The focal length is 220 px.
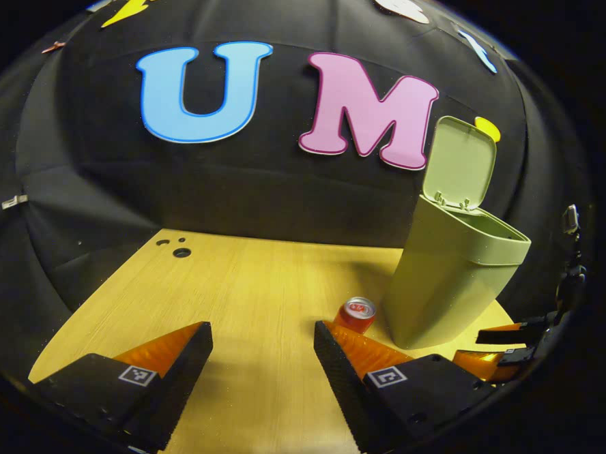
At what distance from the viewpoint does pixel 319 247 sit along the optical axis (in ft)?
2.32

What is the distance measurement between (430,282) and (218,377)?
37.2 centimetres

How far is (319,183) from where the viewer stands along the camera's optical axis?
0.56 meters

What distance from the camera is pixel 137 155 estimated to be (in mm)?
435

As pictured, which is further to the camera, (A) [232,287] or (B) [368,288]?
(B) [368,288]

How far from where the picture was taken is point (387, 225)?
0.67 m

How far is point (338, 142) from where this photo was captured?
1.603ft

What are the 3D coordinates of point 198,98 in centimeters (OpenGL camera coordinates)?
(-22.0, 34.2, -37.9)

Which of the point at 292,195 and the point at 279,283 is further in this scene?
the point at 292,195

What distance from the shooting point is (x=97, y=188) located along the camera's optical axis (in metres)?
0.44

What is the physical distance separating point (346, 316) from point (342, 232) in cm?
39.4

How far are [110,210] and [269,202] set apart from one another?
51.5 cm

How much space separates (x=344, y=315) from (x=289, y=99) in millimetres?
500

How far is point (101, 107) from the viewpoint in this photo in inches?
12.18

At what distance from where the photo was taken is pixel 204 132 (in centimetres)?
43.3

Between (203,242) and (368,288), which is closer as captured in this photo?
(368,288)

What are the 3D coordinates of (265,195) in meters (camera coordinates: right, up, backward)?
(-0.099, 0.097, -0.571)

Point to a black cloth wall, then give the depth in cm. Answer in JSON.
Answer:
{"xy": [109, 202], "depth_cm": 48.0}
